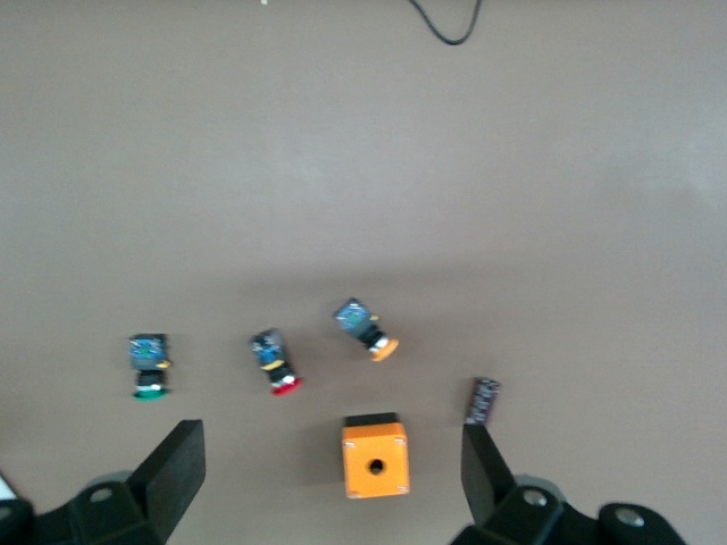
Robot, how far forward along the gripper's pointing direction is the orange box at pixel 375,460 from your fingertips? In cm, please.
35.5 cm
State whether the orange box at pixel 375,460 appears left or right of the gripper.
Right
